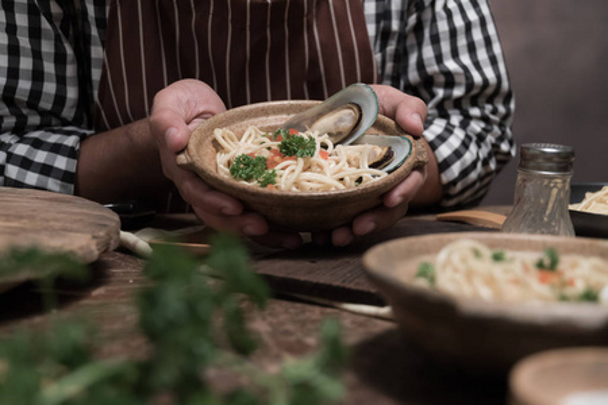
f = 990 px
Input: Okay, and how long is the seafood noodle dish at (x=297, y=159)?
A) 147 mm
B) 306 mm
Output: A
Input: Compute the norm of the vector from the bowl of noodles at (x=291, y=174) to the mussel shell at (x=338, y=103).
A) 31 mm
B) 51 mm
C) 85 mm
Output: C
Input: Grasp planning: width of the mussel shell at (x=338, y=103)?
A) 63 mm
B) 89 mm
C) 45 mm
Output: C
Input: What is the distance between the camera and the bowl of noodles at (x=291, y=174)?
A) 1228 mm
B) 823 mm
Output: B
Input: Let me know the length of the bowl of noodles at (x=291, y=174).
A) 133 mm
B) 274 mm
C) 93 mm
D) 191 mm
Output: D
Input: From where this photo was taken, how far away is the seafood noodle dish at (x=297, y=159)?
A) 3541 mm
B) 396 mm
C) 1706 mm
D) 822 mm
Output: D
